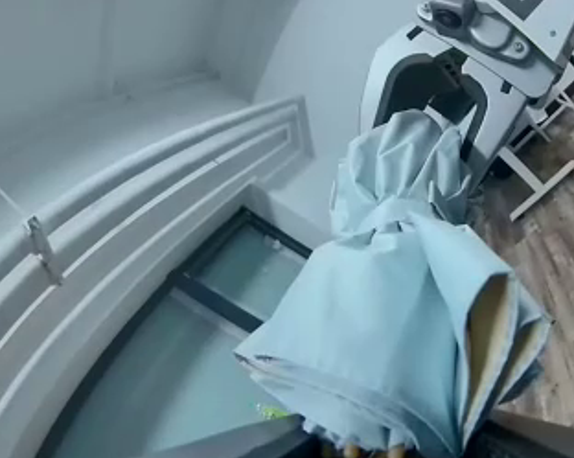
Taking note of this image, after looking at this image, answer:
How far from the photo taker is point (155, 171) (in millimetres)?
1646

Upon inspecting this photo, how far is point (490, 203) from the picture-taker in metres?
1.915

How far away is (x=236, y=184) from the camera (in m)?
2.331

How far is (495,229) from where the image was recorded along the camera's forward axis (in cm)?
163.3

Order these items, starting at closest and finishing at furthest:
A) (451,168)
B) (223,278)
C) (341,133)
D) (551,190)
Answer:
(451,168) < (551,190) < (223,278) < (341,133)

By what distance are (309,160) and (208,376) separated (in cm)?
224.4

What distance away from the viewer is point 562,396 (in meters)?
0.558

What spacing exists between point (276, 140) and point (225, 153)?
83.7 cm

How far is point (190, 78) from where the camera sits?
3.004 meters

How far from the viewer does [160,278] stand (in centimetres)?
182.8

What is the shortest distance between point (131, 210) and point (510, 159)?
214.0 centimetres

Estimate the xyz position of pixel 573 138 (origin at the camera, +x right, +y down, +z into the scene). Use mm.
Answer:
(1911, -743, 1239)

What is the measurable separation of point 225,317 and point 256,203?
1022 mm

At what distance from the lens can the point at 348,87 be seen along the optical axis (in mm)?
2477

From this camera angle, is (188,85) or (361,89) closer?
(361,89)

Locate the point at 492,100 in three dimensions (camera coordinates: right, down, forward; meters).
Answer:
(0.122, -0.089, 0.138)

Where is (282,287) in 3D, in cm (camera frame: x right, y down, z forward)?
(-4.7, 46.6, 223.4)

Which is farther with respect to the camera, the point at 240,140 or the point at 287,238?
the point at 287,238

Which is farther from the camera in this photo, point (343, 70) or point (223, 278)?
point (343, 70)

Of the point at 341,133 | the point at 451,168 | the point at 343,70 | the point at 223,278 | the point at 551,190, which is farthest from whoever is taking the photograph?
the point at 341,133

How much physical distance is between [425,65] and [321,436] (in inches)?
8.88

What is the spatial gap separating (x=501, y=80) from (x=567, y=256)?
143.2cm

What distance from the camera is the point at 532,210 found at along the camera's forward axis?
4.351ft
